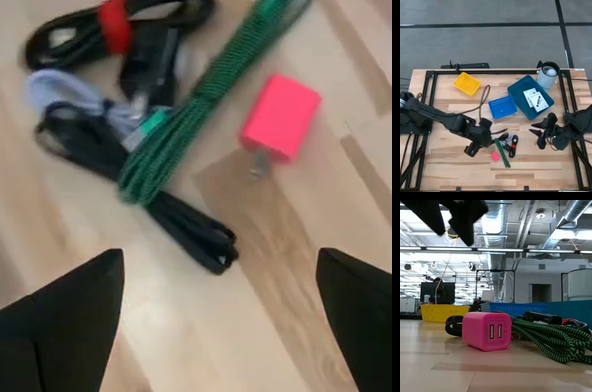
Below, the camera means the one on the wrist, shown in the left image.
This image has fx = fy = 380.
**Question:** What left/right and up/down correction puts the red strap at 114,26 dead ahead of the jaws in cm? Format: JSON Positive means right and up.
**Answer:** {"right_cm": -5.5, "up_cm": 7.5}

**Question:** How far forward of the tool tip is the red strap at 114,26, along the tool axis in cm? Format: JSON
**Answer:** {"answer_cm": 15.5}

